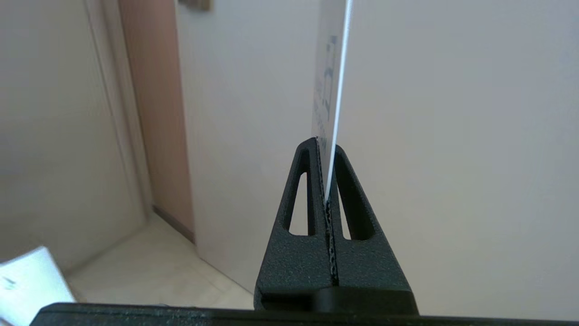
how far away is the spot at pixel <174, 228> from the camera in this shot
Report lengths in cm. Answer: 115.2 centimetres from the camera.
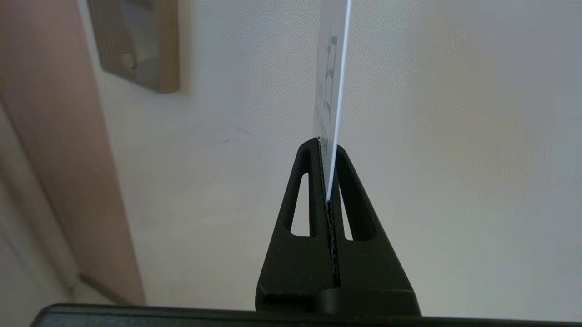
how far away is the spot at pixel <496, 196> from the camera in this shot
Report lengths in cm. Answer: 21.3 centimetres from the camera.
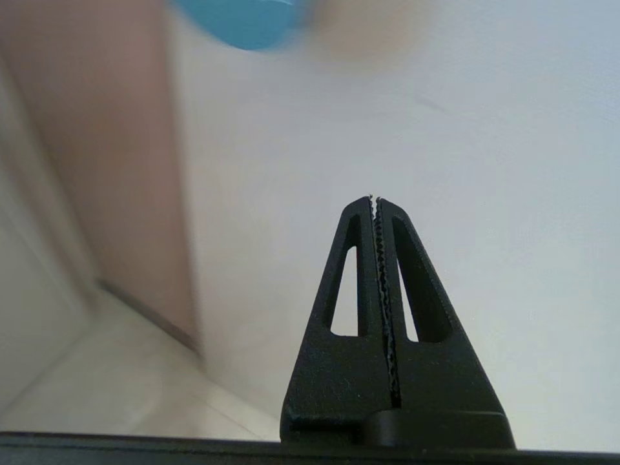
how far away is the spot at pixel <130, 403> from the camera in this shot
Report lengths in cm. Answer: 85.2 centimetres from the camera.
